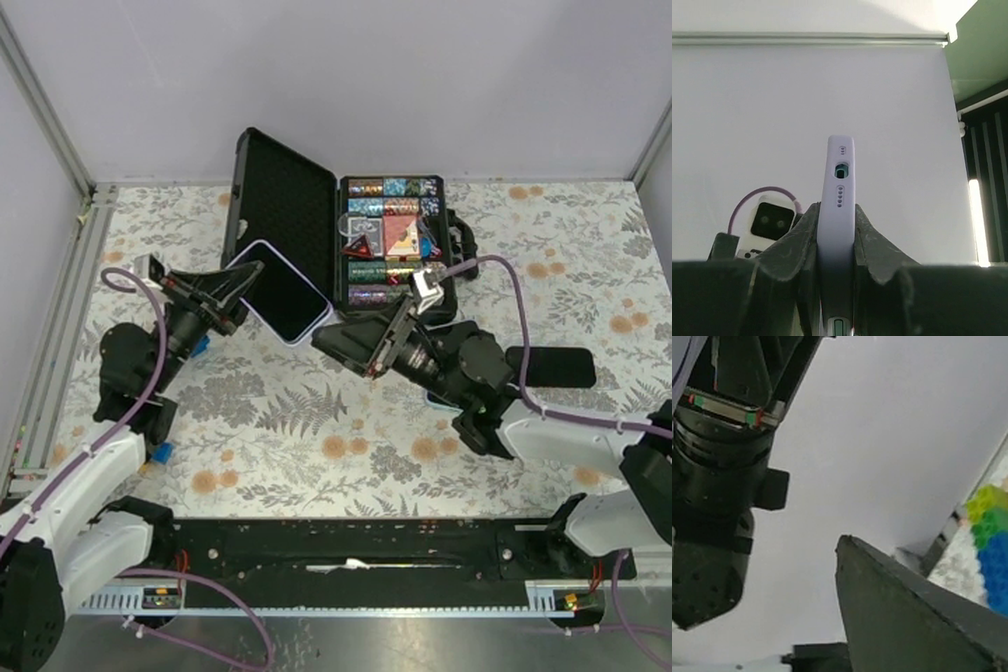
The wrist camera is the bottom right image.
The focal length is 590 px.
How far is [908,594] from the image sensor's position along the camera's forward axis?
0.357ft

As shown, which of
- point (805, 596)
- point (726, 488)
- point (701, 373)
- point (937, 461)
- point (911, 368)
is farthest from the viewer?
point (805, 596)

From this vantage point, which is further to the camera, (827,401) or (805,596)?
(805,596)

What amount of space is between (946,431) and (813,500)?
17.6 cm

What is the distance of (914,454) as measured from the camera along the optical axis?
741 millimetres

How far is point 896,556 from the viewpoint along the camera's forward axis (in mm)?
784

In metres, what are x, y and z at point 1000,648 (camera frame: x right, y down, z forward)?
(0.021, 0.019, 0.086)

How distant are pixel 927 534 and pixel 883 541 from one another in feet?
0.176

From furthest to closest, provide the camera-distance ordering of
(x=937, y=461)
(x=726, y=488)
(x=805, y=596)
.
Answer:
(x=805, y=596) > (x=937, y=461) > (x=726, y=488)

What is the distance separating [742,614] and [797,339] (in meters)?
0.597

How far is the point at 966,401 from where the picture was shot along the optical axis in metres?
0.724

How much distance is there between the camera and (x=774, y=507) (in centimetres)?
35.8

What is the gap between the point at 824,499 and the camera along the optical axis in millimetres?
748

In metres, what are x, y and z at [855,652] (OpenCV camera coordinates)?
(0.003, 0.033, 0.138)

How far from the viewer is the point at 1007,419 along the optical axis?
740mm

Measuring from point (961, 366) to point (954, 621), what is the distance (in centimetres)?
64.6

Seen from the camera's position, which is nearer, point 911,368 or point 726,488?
point 726,488

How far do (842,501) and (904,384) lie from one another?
160mm

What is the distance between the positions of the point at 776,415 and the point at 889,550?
1.822 ft

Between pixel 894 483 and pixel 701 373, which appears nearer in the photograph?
pixel 701 373

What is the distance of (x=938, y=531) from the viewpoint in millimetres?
785

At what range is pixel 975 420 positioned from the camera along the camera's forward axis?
28.93 inches

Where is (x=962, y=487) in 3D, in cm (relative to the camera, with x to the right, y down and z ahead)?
(14.3, -2.2, 76.5)
